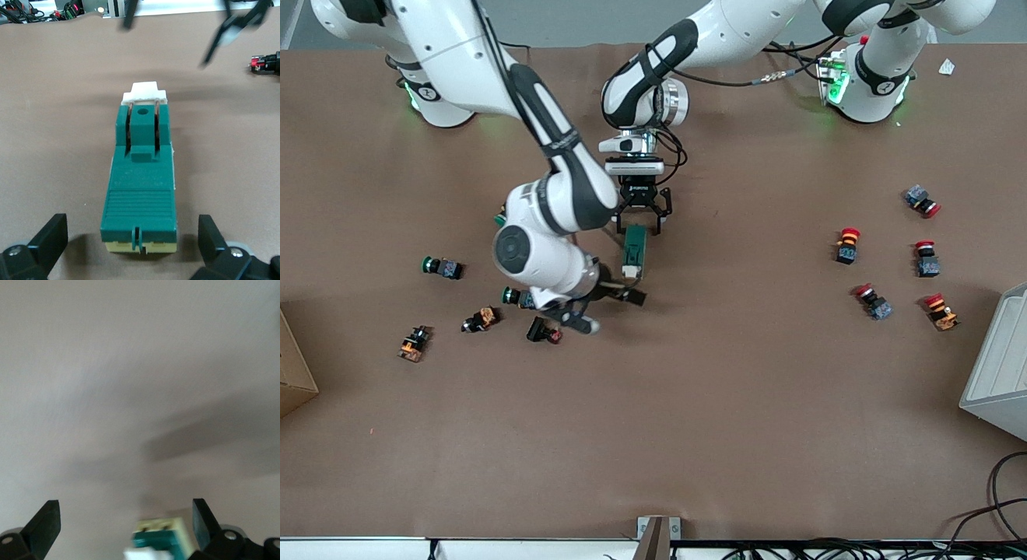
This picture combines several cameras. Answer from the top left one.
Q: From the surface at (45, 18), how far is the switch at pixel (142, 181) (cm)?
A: Around 70.7 centimetres.
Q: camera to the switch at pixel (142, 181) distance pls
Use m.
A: I'd estimate 0.147 metres.
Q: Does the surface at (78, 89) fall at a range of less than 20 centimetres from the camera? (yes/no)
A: no
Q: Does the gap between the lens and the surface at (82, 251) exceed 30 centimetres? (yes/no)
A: no
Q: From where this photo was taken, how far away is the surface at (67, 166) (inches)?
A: Estimated at 8.1 inches.
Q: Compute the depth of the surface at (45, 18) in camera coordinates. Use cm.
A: Looks like 67.1 centimetres.
